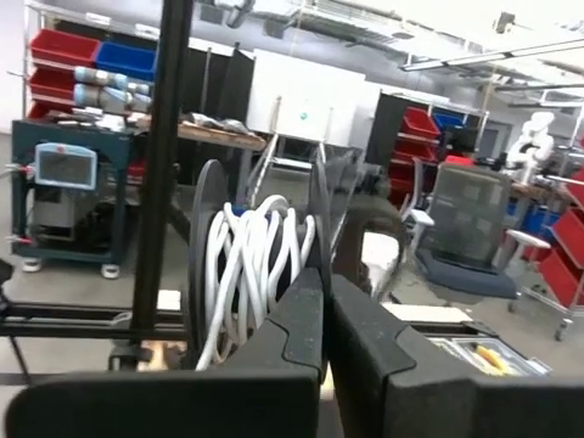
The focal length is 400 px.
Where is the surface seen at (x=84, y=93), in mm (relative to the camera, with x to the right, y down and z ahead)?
(-1144, -693, 2143)

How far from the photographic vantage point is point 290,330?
0.229ft

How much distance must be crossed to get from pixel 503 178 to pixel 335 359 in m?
3.02

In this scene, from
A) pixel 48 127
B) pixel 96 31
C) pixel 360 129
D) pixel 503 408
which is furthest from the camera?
pixel 360 129

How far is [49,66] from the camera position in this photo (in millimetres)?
3526

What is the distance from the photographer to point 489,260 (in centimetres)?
250.7

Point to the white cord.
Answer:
(248, 274)

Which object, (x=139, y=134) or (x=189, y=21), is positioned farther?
(x=139, y=134)

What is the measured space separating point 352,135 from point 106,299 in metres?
3.87

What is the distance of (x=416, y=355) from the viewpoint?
0.06 m

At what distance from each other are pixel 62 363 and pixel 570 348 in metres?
3.10

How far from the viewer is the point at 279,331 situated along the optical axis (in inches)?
2.73

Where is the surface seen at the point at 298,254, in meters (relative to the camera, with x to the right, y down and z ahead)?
(0.002, 0.011, 0.119)

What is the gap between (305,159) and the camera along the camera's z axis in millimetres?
5214

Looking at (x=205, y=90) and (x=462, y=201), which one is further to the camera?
(x=205, y=90)

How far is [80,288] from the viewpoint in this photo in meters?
2.21

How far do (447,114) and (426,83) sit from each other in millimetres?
604

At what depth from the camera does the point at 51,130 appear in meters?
2.08
